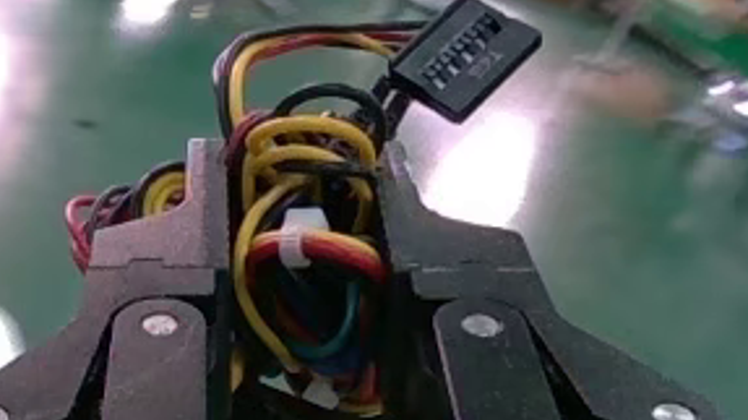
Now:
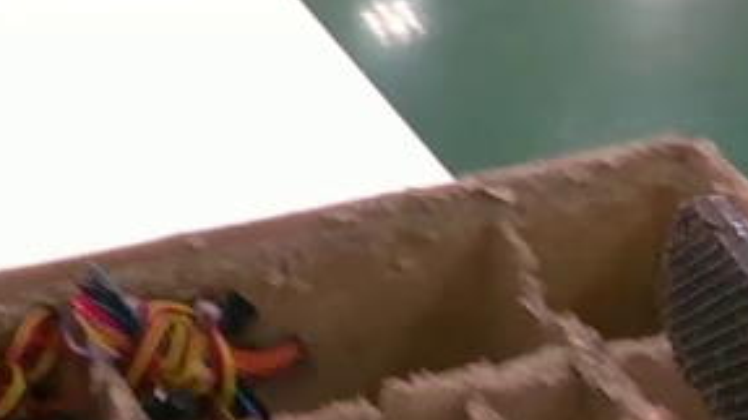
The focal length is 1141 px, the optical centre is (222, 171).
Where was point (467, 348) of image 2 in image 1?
out of view
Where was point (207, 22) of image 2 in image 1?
out of view
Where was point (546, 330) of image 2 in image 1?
out of view
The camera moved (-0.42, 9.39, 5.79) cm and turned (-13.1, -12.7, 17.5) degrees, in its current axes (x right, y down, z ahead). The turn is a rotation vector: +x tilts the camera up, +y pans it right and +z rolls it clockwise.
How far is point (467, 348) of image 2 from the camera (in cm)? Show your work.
Same point in image 1: out of view, so can't triangulate
Depth by eye ≈ 51.6 cm
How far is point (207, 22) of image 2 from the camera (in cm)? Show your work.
Same point in image 1: out of view, so can't triangulate
Depth by eye ≈ 108.9 cm
